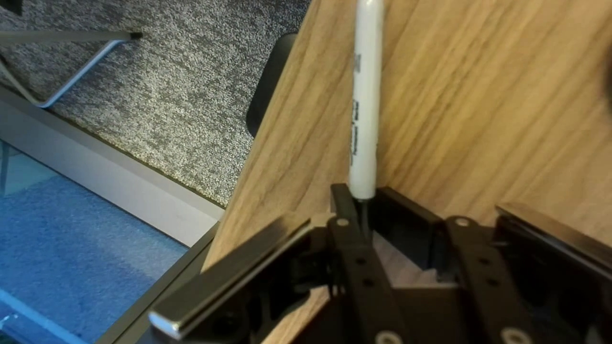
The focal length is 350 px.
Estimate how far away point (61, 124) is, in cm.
107.9
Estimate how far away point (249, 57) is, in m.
0.854
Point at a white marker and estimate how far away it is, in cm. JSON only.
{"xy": [360, 158], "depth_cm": 15.2}
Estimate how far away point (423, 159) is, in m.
0.158
